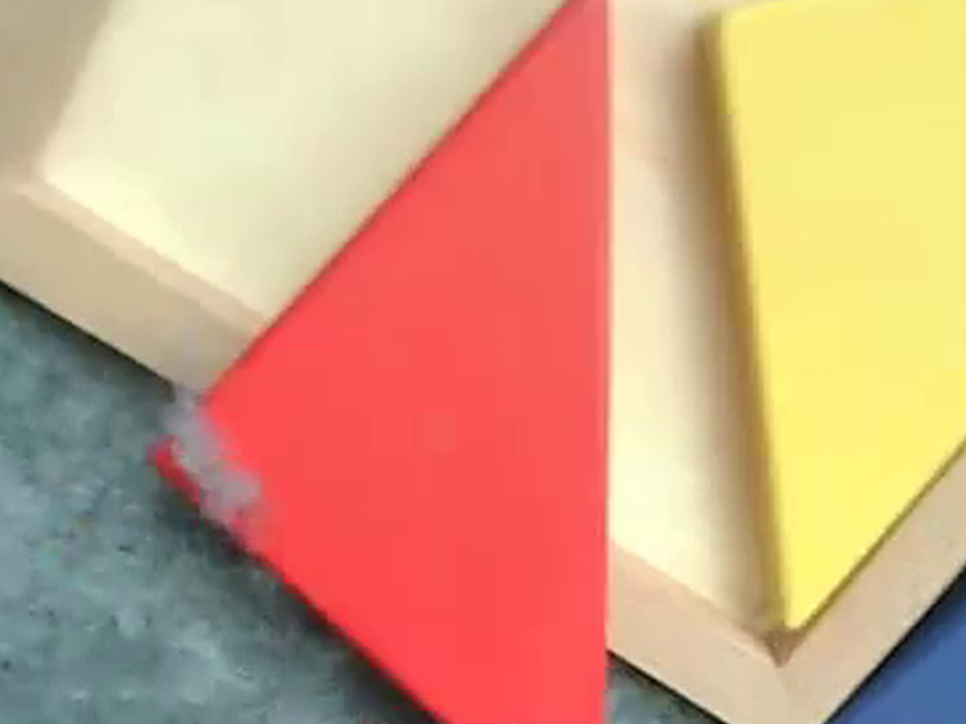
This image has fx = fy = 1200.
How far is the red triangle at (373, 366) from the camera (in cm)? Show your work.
Actual size ~ 4.0 cm
Edge pixels: (235, 365), (608, 368)
Size in the image = sqrt((608 - 235)**2 + (368 - 365)**2) = 373 px
Depth = focal length * actual size / size in the image = 1200 * 4.0 / 373 = 12.9 cm
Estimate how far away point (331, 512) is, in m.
0.132
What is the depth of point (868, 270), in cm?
12.6
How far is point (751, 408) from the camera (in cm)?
13.5
